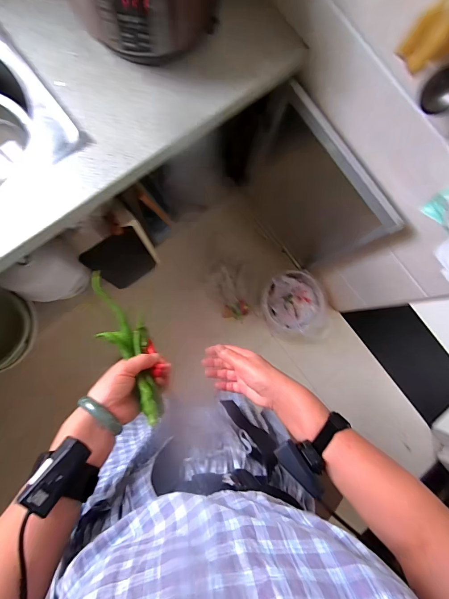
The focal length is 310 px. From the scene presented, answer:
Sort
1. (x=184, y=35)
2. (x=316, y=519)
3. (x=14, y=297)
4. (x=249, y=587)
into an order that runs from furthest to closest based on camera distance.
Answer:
(x=14, y=297)
(x=184, y=35)
(x=316, y=519)
(x=249, y=587)

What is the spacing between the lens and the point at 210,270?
1.308 metres

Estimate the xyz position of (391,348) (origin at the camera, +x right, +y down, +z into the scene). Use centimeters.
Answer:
(79.4, 23.5, 148.7)

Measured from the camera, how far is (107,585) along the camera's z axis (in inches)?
8.66

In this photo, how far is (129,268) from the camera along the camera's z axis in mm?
1176

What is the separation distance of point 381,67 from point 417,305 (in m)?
1.783

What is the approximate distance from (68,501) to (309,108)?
0.844 m

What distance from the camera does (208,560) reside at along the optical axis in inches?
8.96

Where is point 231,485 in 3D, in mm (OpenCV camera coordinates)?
(8, 209, 351)

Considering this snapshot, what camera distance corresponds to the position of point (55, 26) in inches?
23.43

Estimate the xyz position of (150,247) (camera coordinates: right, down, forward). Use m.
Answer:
(-0.242, -0.169, 1.016)

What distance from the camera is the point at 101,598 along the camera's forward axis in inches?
8.31

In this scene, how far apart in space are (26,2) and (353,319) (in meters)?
1.542

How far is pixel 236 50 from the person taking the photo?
0.752m

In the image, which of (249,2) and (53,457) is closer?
(53,457)

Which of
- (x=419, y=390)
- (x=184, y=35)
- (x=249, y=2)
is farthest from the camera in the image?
(x=419, y=390)

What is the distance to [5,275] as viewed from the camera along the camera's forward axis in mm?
826

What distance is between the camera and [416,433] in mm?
1323

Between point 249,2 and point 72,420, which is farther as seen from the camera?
point 249,2

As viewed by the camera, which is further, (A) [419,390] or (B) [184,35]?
(A) [419,390]

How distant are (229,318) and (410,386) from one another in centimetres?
91.7

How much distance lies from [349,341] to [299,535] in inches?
47.27

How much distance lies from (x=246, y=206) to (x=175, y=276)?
40.7cm
